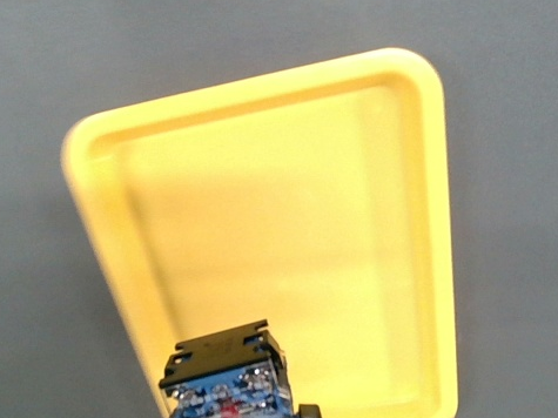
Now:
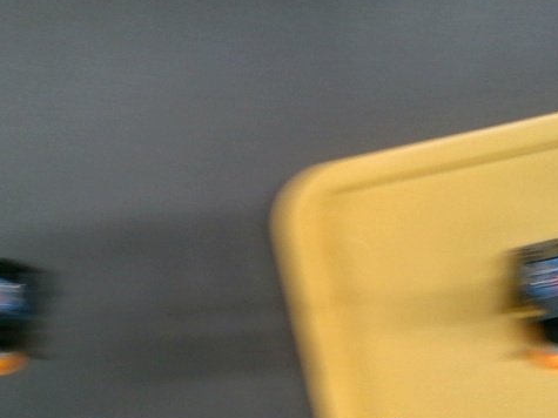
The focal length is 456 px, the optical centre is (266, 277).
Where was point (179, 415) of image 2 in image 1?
[19, 332]
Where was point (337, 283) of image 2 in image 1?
[120, 219]
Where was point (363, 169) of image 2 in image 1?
[114, 122]
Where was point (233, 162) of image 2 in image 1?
[27, 115]
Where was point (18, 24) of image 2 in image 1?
out of view
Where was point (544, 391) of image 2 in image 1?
[311, 314]
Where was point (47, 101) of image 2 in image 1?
out of view
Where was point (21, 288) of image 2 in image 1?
out of view
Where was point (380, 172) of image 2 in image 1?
[128, 124]
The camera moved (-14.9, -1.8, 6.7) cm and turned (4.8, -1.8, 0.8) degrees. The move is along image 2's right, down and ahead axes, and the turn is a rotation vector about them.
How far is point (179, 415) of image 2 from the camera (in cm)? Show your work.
Match in image 1: (19, 332)
Lens distortion: small
Corrected for the turn = (19, 332) rotated by (-4.8, 1.8, -0.8) degrees = (35, 373)
Shift in x = 35 - 179 = -144 px
Pixels from centre = 35 - 266 = -231 px
Depth = (focal length * move right - pixels from centre * move ahead) / shift = (456 * (-14.9) - (-231) * 6.7) / (-144) = (-6794.4 - (-1547.7)) / (-144) = -5246.7 / (-144) = 36.4 cm
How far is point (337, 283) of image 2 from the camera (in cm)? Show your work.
Match in image 1: (120, 219)
Lens distortion: small
Corrected for the turn = (120, 219) rotated by (-4.8, 1.8, -0.8) degrees = (136, 260)
Shift in x = 136 - 337 = -201 px
Pixels from centre = 136 - 266 = -130 px
Depth = (focal length * move right - pixels from centre * move ahead) / shift = (456 * (-14.9) - (-130) * 6.7) / (-201) = (-6794.4 - (-871)) / (-201) = -5923.4 / (-201) = 29.5 cm
